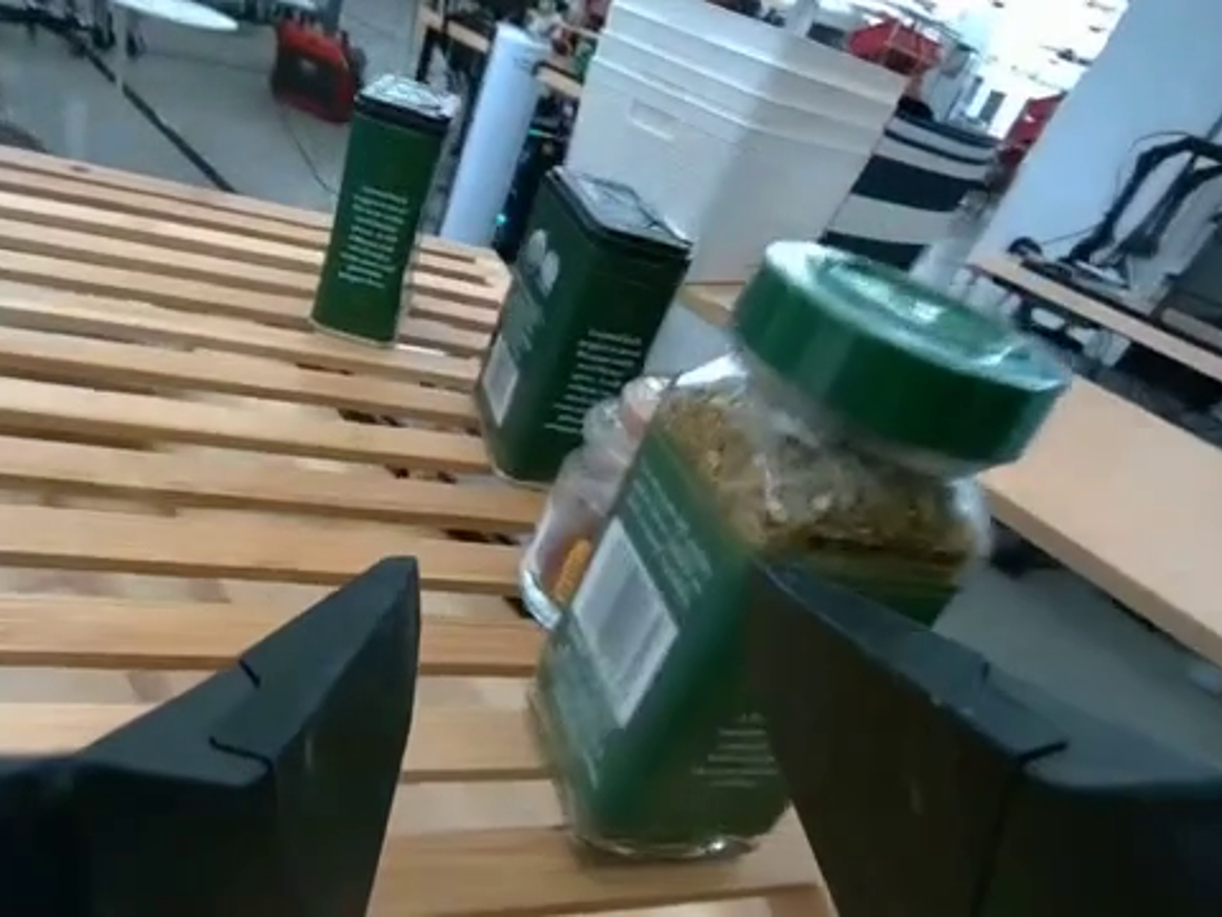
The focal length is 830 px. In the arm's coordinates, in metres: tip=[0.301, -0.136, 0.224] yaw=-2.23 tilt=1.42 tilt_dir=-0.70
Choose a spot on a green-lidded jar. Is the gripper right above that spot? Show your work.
Green-lidded jar: pixel (701, 663)
Going straight down, the gripper lands at: (451, 888)
Gap right in the picture ≈ 0.026 m
Gap up in the picture ≈ 0.012 m
Picture right, in the arm's axes = (cos(yaw), sin(yaw)) = (cos(-2.23), sin(-2.23)) = (-0.612, -0.790)
Picture up, in the arm's axes = (-sin(yaw), cos(yaw)) = (0.790, -0.612)
Move = gap right · picture right + gap up · picture up = 0.026 · (-0.612, -0.790) + 0.012 · (0.790, -0.612) = (-0.006, -0.028) m
New position = tip + move = (0.301, -0.136) + (-0.006, -0.028) = (0.295, -0.164) m
Distance to move = √((-0.006)² + (-0.028)²) = 0.029 m
Lined up (within 0.02 m)? 0.029 ≥ 0.02, so no
